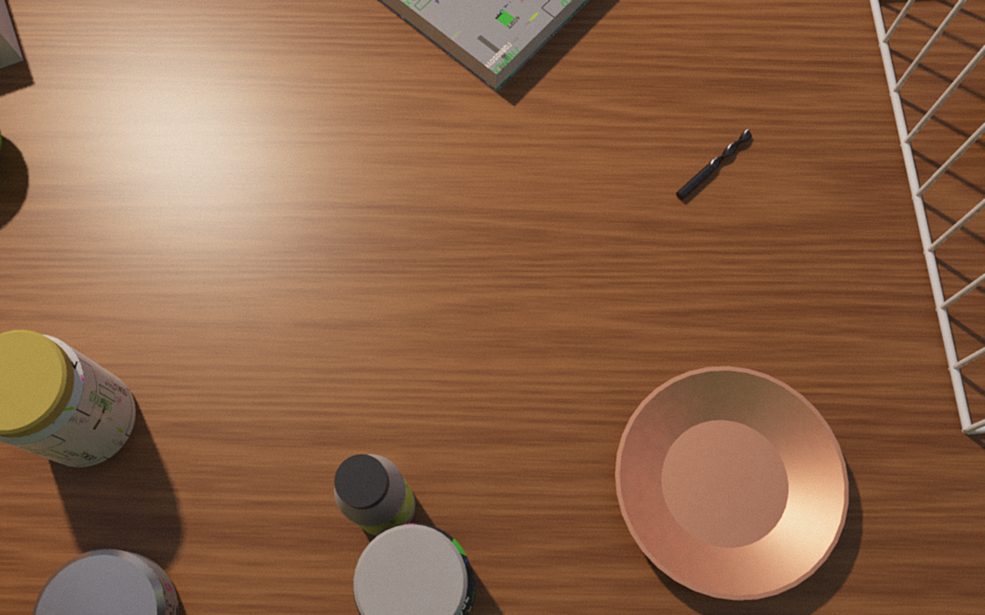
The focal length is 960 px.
When the jar at pixel (60, 401) and the spot at pixel (548, 21) are compared by camera distance, the farther is the spot at pixel (548, 21).
The plate at pixel (732, 483) is at a depth of 66.0 centimeters.
The spot at pixel (696, 372) appears at a camera distance of 66.5 centimeters.
